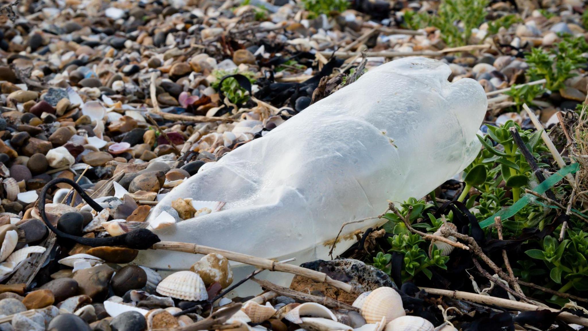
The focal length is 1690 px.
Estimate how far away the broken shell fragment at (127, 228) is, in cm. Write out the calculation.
Endpoints: (105, 230), (146, 222)
Real size ≈ 2.7 cm
Size in the image = sqrt((146 - 105)^2 + (230 - 222)^2) = 42 px
Distance from the camera = focal length * real size / size in the image = 1690 * 2.7 / 42 = 108.6 cm
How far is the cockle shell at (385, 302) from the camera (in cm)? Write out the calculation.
Endpoints: (360, 312), (405, 312)
Real size ≈ 2.8 cm
Size in the image = 405 - 360 = 45 px
Distance from the camera = focal length * real size / size in the image = 1690 * 2.8 / 45 = 105.2 cm
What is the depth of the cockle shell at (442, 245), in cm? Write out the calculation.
Endpoints: (446, 222), (446, 256)
Real size ≈ 2.2 cm
Size in the image = 256 - 222 = 34 px
Distance from the camera = focal length * real size / size in the image = 1690 * 2.2 / 34 = 109.4 cm
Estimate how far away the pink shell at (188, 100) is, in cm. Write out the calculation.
Endpoints: (182, 107), (197, 95)
Real size ≈ 1.9 cm
Size in the image = sqrt((197 - 182)^2 + (107 - 95)^2) = 19 px
Distance from the camera = focal length * real size / size in the image = 1690 * 1.9 / 19 = 169.0 cm
